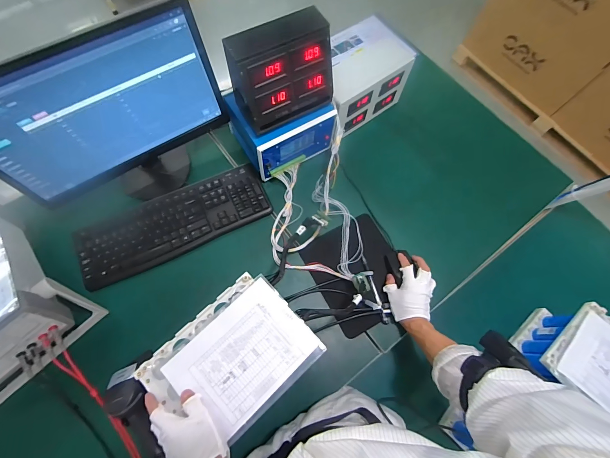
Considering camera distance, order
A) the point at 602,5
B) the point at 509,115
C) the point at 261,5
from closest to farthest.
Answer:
the point at 602,5, the point at 509,115, the point at 261,5

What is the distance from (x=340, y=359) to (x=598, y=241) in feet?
2.646

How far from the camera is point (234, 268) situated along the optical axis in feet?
2.367

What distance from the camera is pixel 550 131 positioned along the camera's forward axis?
1653 millimetres

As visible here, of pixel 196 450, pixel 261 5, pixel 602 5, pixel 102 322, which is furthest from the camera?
pixel 261 5

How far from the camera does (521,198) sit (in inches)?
30.83

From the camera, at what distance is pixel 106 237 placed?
0.692 meters

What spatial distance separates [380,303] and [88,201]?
698 mm

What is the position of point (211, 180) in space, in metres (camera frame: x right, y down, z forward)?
(-0.231, -0.120, 0.752)

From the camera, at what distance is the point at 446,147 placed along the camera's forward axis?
84.1cm

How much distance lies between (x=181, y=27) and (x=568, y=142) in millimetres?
1910

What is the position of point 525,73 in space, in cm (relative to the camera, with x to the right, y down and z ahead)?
(116.3, -81.9, 160.5)

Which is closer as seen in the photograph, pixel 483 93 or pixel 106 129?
pixel 106 129

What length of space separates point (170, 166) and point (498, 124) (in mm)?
857

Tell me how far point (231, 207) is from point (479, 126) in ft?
2.219

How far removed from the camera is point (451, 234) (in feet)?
2.729

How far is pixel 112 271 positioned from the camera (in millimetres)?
675

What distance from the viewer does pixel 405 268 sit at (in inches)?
26.02

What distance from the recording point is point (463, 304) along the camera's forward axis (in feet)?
2.585

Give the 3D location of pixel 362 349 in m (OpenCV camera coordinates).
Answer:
(0.123, 0.258, 0.651)

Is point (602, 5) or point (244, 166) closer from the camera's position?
point (244, 166)

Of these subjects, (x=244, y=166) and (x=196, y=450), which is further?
(x=244, y=166)

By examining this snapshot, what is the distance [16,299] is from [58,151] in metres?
0.274
